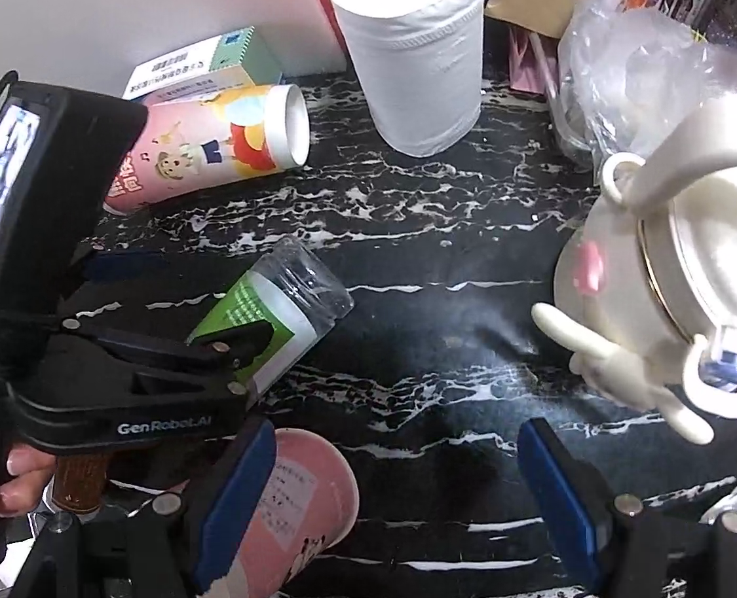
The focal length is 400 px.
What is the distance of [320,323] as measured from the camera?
0.732ft

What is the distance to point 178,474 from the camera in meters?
0.268

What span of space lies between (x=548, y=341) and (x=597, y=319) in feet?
0.295

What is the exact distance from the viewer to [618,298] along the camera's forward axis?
127mm

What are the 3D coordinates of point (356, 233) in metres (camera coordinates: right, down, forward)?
(-0.008, -0.044, 0.265)

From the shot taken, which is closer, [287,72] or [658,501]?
[658,501]

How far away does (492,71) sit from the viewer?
26.4cm

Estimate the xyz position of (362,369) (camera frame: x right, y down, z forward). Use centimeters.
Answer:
(-0.4, 4.4, 24.9)

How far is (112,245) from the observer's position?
0.319m

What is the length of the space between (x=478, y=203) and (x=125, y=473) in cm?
35.6

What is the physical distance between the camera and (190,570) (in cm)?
6.1

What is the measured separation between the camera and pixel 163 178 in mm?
249

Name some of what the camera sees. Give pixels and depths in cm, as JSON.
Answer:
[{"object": "toilet roll", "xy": [418, 45], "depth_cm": 15.9}]

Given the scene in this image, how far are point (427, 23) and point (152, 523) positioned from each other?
0.200 metres

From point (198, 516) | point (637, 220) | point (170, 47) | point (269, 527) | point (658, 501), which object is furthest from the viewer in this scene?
point (170, 47)

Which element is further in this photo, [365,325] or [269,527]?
[365,325]

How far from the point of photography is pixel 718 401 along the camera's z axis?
0.088 meters

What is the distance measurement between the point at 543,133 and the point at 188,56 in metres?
0.268
